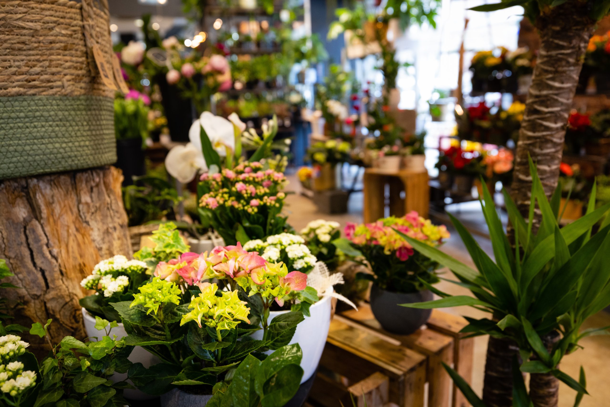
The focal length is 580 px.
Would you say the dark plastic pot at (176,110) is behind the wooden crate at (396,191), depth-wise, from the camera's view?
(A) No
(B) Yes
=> A
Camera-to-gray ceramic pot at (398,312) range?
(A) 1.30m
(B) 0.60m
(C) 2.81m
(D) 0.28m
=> A
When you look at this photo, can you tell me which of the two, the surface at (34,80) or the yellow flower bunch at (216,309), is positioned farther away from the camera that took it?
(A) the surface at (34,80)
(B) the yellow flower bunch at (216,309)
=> A
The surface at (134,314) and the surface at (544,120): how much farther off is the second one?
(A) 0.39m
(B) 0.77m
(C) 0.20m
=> A
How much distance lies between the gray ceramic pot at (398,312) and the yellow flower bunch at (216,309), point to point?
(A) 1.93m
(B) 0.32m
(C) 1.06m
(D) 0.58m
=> D
